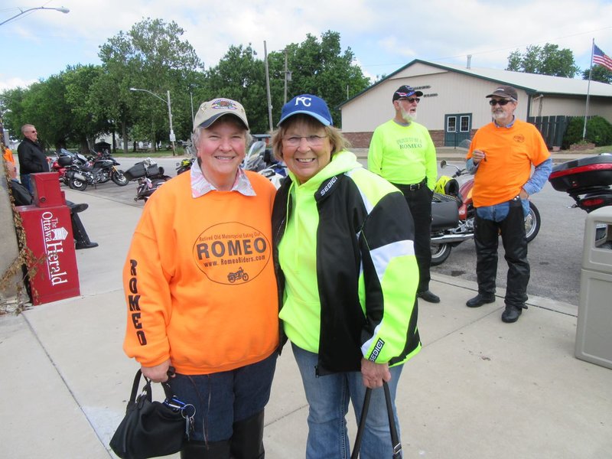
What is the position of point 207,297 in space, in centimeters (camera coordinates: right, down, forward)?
(-38, 26, 176)

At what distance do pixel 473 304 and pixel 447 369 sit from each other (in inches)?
50.2

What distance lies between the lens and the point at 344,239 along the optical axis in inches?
64.4

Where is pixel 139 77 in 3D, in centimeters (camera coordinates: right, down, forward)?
(-1877, -1713, 5109)

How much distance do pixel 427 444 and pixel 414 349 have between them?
0.96m

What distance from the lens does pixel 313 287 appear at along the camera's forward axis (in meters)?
1.73

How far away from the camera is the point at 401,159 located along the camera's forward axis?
4176 millimetres

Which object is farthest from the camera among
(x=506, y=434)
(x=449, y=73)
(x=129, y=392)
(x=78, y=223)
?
(x=449, y=73)

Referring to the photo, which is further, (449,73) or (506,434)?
(449,73)

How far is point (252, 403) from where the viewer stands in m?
1.99

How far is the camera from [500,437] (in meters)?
2.48

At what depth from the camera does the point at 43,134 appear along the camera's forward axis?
6856cm

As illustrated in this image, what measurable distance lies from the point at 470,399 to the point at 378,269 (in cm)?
172

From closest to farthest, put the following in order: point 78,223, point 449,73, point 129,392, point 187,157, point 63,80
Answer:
point 129,392 < point 78,223 < point 449,73 < point 187,157 < point 63,80

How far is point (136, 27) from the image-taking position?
51.4 meters

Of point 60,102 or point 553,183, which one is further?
point 60,102

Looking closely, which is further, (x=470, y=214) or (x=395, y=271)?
(x=470, y=214)

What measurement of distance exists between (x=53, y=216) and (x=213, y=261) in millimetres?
3611

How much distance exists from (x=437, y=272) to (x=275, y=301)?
418cm

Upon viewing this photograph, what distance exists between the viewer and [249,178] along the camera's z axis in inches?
78.8

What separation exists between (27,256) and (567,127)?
29416 mm

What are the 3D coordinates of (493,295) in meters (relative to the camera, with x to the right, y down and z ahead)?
(1.80, 0.63, 4.33)

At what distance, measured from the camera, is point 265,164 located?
9.21 metres
